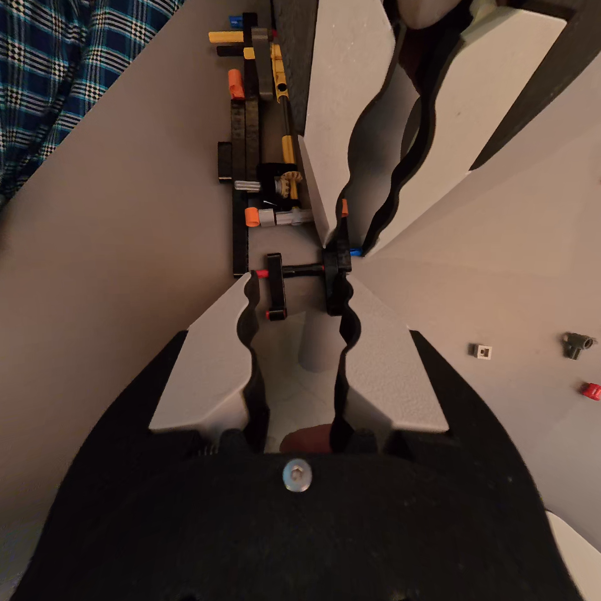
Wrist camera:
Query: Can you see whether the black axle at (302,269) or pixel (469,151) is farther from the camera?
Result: The black axle at (302,269)
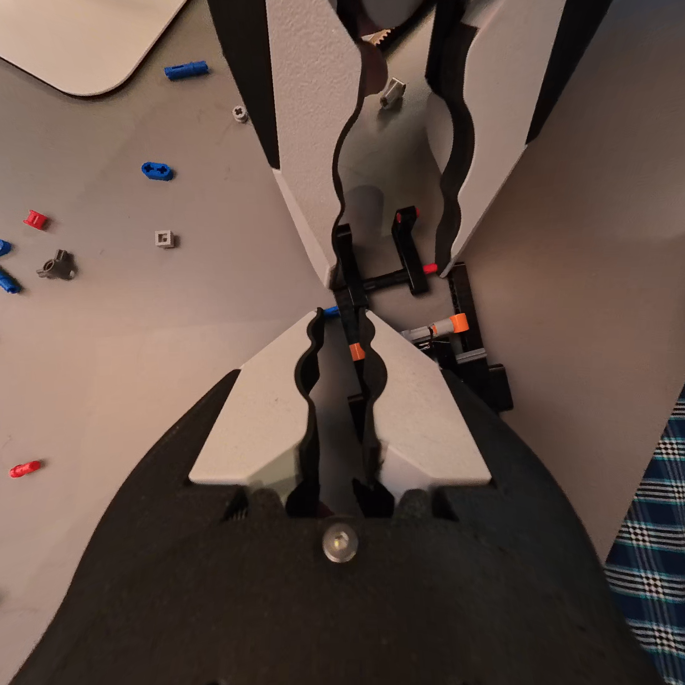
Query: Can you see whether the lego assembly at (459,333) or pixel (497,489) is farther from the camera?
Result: The lego assembly at (459,333)
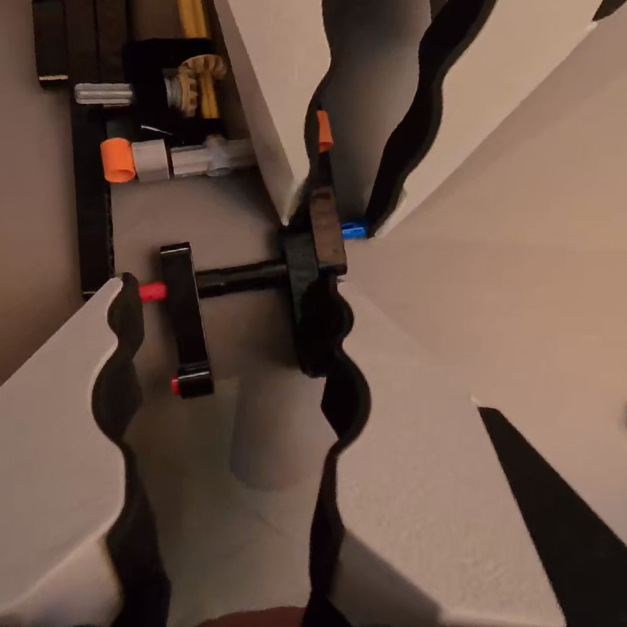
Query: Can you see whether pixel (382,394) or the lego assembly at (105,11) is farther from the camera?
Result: The lego assembly at (105,11)
